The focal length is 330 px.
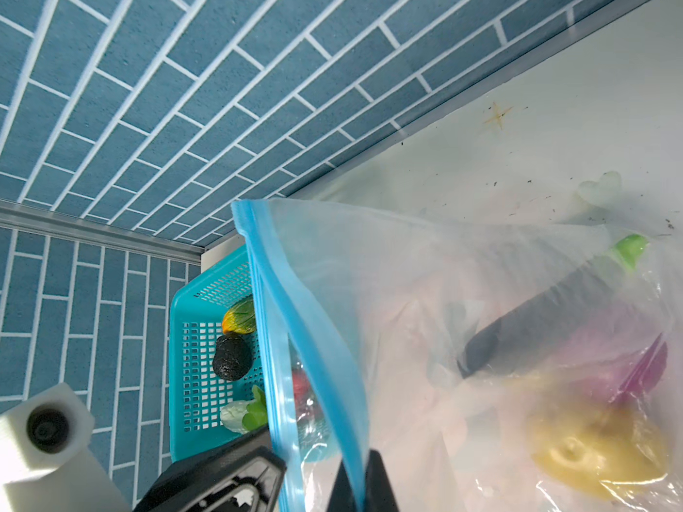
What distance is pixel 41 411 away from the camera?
13.5cm

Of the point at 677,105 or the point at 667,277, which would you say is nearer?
the point at 667,277

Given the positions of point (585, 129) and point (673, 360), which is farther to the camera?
point (585, 129)

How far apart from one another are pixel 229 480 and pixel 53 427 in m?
0.07

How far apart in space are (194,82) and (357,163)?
0.24 metres

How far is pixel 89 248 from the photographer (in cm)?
65.7

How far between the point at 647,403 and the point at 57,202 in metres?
0.82

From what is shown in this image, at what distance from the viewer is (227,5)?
0.32 m

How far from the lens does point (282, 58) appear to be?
0.37 meters

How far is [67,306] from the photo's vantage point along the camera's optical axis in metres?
0.60

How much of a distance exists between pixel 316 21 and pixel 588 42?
0.890ft

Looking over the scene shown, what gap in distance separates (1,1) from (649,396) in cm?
60.6

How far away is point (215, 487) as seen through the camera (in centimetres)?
13.1

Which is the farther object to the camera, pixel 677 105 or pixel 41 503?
pixel 677 105

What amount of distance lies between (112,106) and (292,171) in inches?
9.57

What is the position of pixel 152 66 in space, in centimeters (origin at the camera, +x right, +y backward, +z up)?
(-19.9, -37.3, 18.6)

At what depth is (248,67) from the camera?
38.0 cm

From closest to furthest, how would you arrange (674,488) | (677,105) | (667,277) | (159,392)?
(674,488), (667,277), (677,105), (159,392)

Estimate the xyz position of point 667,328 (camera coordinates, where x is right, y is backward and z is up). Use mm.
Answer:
(258, -242, -53)

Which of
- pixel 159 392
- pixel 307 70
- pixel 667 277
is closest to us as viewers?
pixel 667 277

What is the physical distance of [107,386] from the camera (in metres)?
0.61

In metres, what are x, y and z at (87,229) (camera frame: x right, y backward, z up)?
(-0.477, -0.649, 0.045)

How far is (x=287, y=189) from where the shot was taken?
0.61 m
